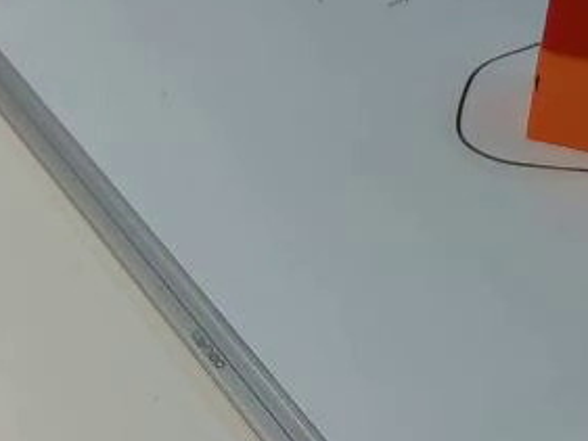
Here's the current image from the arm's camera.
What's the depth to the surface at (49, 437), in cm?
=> Maybe 47.2 cm.
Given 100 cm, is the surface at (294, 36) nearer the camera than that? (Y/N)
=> Y.
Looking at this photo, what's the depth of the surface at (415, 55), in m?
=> I'd say 0.622 m.
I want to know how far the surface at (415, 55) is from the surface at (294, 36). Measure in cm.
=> Approximately 6.0 cm.
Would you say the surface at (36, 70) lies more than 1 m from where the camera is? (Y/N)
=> N.
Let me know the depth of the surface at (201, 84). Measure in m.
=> Somewhere near 0.612 m.
